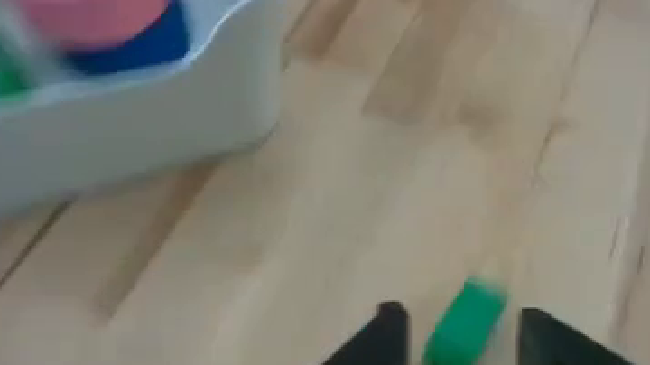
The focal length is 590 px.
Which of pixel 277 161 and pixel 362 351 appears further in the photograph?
pixel 277 161

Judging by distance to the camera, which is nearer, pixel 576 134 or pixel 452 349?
pixel 452 349

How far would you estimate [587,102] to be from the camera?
1.067 ft

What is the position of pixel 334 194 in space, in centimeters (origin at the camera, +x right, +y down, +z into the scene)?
(0.6, 0.6, 28.0)

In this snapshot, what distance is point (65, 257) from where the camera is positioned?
0.255 m

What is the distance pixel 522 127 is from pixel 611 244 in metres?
0.081

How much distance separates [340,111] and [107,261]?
5.28 inches

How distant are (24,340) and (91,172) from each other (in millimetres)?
70

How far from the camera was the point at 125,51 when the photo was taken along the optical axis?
272 millimetres

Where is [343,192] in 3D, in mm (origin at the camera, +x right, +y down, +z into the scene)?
(10, 5, 281)

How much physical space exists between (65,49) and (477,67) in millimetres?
209

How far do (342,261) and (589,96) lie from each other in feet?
0.601

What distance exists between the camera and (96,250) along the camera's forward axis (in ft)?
0.845

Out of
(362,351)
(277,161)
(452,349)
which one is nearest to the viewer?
(362,351)

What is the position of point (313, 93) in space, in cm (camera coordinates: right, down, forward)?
(-0.5, -4.7, 32.2)

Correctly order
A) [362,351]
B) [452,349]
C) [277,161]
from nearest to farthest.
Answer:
[362,351] → [452,349] → [277,161]

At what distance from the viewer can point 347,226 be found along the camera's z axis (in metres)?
0.268

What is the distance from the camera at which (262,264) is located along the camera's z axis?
25.5 cm

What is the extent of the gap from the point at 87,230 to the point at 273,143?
9.2 cm

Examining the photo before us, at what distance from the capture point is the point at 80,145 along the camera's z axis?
0.244 m

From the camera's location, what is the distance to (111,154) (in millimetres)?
254

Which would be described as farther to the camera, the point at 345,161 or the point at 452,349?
the point at 345,161

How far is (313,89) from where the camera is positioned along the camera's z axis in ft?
1.060
